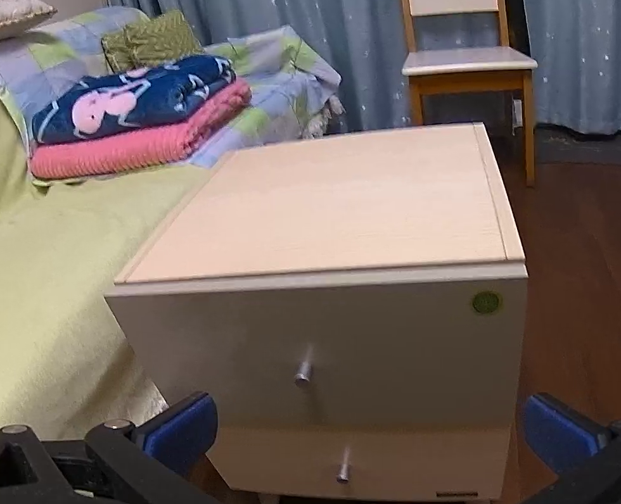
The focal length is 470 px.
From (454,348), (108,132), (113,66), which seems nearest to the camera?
(454,348)

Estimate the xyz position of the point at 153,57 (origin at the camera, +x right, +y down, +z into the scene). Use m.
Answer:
(-0.471, -0.578, 1.331)

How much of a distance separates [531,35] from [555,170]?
0.500m

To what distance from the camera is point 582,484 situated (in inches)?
2.53

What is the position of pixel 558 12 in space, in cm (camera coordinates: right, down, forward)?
(81.3, -86.8, 142.2)

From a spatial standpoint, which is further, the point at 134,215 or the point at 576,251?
the point at 576,251

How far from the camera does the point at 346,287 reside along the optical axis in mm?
381

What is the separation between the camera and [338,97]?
1.797 meters

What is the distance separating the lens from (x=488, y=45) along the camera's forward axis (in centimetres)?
157.3

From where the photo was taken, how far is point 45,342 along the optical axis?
1.892ft

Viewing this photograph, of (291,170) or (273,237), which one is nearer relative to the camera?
(273,237)

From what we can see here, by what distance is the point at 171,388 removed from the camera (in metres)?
0.518

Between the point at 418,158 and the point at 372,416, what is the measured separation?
29.7cm

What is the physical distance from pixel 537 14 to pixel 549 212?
2.469ft

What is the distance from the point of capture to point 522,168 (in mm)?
1543

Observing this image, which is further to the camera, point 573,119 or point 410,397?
point 573,119

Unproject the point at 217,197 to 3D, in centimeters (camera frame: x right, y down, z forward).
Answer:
(-11.6, -6.8, 60.6)

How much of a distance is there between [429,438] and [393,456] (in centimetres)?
5.8

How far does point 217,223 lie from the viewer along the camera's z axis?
0.541 m

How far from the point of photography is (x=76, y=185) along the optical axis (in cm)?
110.3

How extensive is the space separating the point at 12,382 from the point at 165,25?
1.237 meters

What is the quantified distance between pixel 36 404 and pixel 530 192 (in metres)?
1.402

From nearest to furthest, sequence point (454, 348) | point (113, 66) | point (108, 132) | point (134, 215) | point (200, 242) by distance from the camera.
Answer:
point (454, 348) → point (200, 242) → point (134, 215) → point (108, 132) → point (113, 66)
